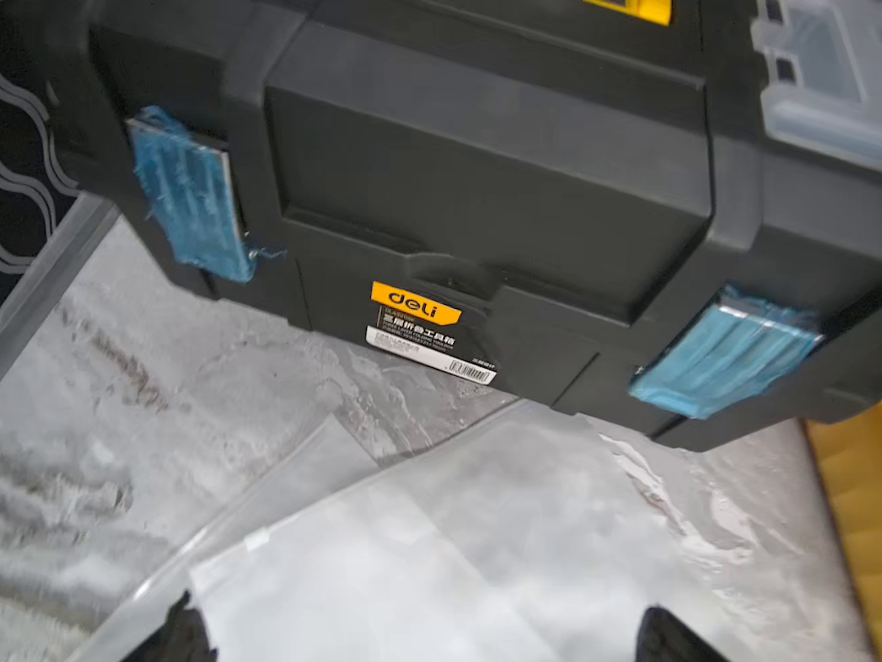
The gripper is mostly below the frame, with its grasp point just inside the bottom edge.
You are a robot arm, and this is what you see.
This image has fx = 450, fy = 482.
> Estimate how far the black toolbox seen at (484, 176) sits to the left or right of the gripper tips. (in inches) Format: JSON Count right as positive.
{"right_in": 0.9}
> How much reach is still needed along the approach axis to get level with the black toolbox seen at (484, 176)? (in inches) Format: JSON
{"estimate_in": 4.6}
